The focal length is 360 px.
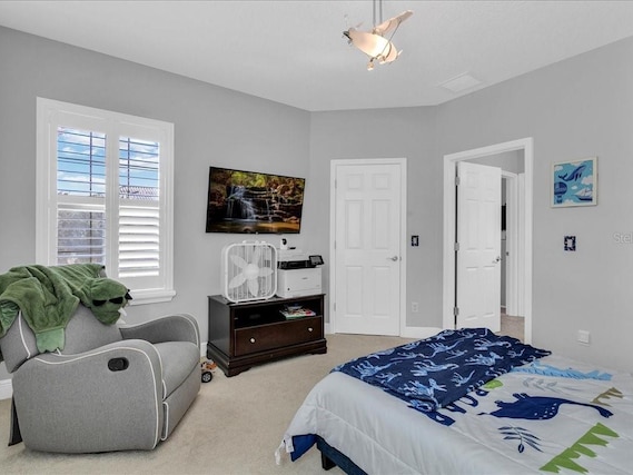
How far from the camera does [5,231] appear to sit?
2.70 m

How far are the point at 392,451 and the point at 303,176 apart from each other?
3.42 metres

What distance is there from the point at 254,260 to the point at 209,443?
5.93 feet

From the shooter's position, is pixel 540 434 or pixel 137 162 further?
pixel 137 162

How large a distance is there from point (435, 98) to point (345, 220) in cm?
174

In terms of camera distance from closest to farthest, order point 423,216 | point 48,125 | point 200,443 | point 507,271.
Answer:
1. point 200,443
2. point 48,125
3. point 423,216
4. point 507,271

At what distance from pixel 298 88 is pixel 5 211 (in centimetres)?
281

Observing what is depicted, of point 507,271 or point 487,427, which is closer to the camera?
point 487,427

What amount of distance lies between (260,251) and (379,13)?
7.59 ft

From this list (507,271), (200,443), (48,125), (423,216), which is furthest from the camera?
(507,271)

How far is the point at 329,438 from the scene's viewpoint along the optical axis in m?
1.74

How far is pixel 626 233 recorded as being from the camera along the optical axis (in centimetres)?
283

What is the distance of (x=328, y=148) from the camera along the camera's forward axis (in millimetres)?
4501

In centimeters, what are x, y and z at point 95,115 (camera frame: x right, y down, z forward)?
(-188, -104, 303)

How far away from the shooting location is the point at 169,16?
259 cm

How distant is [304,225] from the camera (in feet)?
14.6

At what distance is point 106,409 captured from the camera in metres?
1.93

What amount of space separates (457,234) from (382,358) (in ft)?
8.77

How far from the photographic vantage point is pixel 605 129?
2948 millimetres

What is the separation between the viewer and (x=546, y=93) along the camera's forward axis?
10.9 ft

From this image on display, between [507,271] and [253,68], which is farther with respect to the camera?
[507,271]

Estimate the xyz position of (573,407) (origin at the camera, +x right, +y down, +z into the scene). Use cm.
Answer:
(107, 71, 150)

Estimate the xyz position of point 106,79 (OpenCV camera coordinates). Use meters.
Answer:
(-1.84, -1.38, 3.12)
